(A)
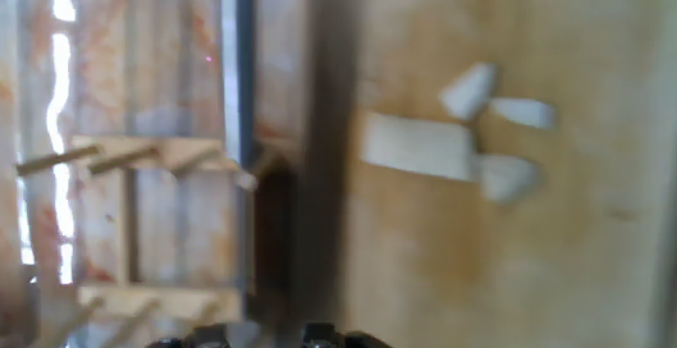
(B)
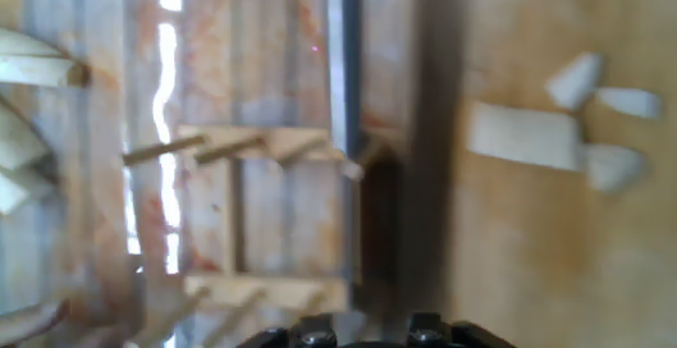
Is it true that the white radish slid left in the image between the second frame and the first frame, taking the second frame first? Yes.
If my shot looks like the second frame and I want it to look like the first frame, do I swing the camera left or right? Right.
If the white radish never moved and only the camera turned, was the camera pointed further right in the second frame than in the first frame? No.
